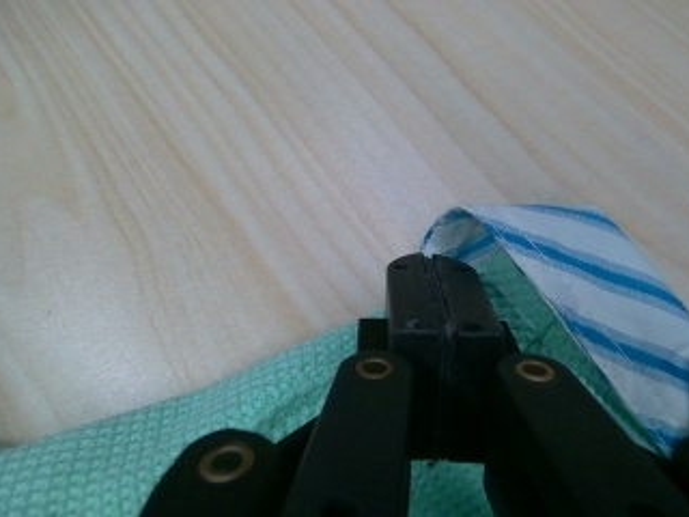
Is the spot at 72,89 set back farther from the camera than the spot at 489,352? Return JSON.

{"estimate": true}

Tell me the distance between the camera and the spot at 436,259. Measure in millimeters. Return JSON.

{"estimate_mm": 96}

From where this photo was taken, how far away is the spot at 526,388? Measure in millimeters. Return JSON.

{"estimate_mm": 63}

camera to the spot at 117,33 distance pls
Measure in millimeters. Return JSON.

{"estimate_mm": 154}

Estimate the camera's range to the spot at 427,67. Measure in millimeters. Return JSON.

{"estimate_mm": 140}

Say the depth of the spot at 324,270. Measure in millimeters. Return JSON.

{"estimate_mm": 121}

